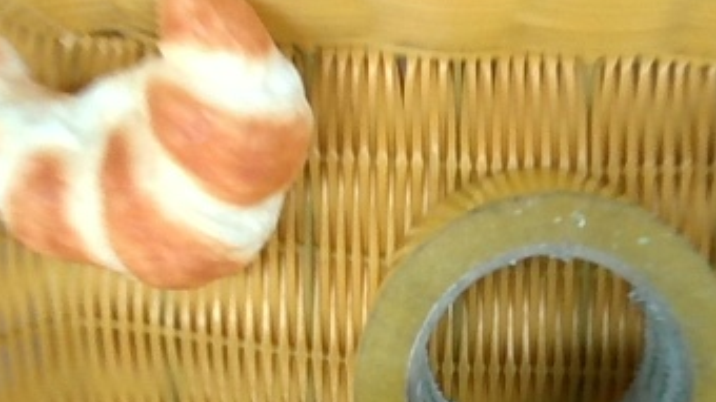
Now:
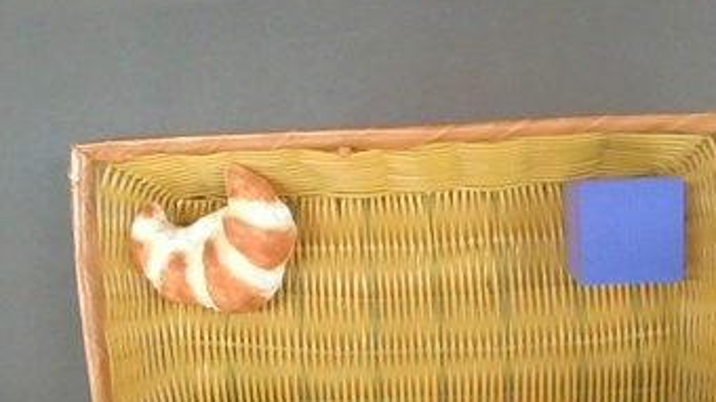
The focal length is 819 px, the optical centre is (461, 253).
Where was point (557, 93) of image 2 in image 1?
out of view
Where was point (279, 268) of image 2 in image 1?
[270, 201]
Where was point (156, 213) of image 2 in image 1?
[1, 62]
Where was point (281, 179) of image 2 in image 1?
[283, 6]
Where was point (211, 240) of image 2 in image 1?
[121, 136]
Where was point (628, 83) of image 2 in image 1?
out of view
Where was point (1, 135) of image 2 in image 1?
out of view
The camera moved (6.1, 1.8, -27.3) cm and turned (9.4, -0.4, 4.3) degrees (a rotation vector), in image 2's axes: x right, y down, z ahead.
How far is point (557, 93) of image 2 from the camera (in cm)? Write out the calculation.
Match in image 1: out of view, so can't triangulate
Depth by eye ≈ 53.4 cm
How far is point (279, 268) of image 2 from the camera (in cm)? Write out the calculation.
Match in image 1: (270, 201)
Lens distortion: small
Corrected for the turn = (270, 201) rotated by (-9.4, 0.4, -4.3) degrees = (277, 350)
Disparity in y = 350 − 268 = 82 px
Pixels from centre = 350 − 253 = 97 px
Depth = (focal length × move down − pixels from centre × move ahead) / disparity = (819 × 1.8 − 97 × (-27.3)) / 82 = (1474.2 − (-2648.1)) / 82 = 4122.3 / 82 = 50.3 cm
